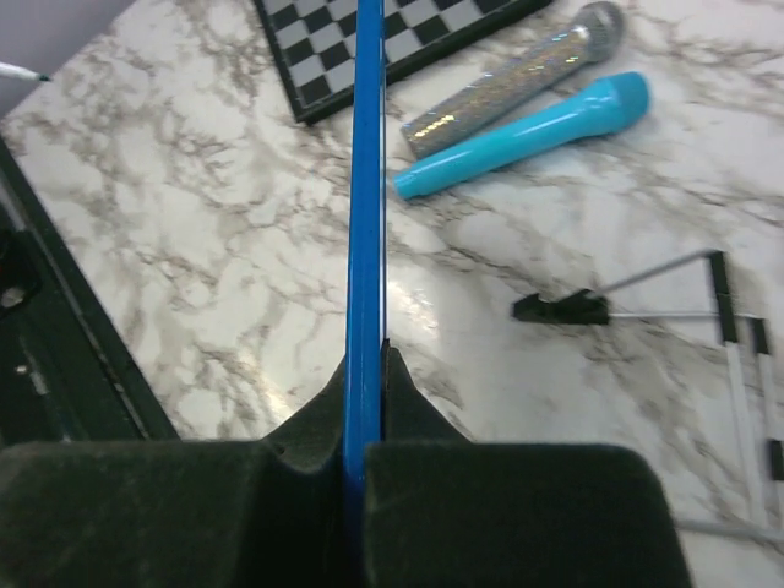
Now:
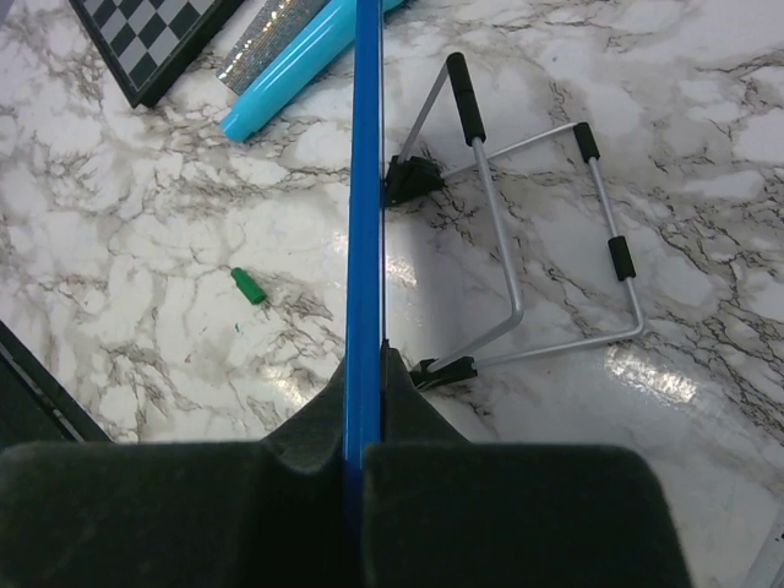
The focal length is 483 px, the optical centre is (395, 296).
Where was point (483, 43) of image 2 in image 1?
[673, 202]
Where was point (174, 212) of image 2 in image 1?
[310, 238]
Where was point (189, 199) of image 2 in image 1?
[330, 231]
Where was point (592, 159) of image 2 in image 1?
[763, 356]
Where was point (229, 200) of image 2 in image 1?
hidden
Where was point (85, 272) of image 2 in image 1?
[194, 260]
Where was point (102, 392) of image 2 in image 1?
[185, 390]
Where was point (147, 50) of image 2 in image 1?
[324, 73]
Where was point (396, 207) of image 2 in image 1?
[553, 325]
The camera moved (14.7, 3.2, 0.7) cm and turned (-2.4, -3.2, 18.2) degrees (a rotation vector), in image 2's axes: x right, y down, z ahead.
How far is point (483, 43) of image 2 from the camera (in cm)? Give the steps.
Match in image 1: (673, 202)
Lens distortion: small
Corrected for the turn = (673, 202) rotated by (2.4, 3.2, -18.2) degrees = (664, 87)
Parallax in x = 664 - 483 = 181 px
Pixels from centre = 664 - 395 = 269 px
Depth = (focal length * move right - pixels from centre * move ahead) / parallax = (483 * 14.7 - 269 * 0.7) / 181 = (7100.1 - 188.3) / 181 = 6911.8 / 181 = 38.2 cm
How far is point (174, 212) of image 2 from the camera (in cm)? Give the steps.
Match in image 1: (310, 238)
Lens distortion: small
Corrected for the turn = (310, 238) rotated by (2.4, 3.2, -18.2) degrees = (320, 243)
Parallax in x = 320 - 174 = 146 px
Pixels from centre = 320 - 395 = -75 px
Depth = (focal length * move right - pixels from centre * move ahead) / parallax = (483 * 14.7 - (-75) * 0.7) / 146 = (7100.1 - (-52.5)) / 146 = 7152.6 / 146 = 49.0 cm
